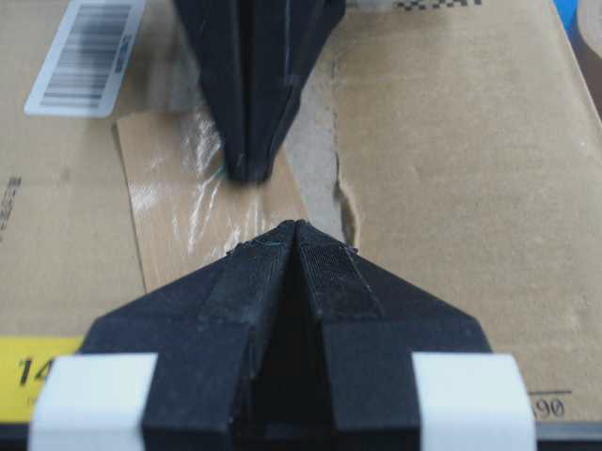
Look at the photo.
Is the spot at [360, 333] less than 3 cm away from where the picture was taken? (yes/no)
No.
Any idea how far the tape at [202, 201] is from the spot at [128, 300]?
3.1 cm.
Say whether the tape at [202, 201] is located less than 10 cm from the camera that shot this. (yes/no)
No.
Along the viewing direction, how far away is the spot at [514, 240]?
14.6 cm.
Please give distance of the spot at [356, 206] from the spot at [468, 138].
3.8 cm.
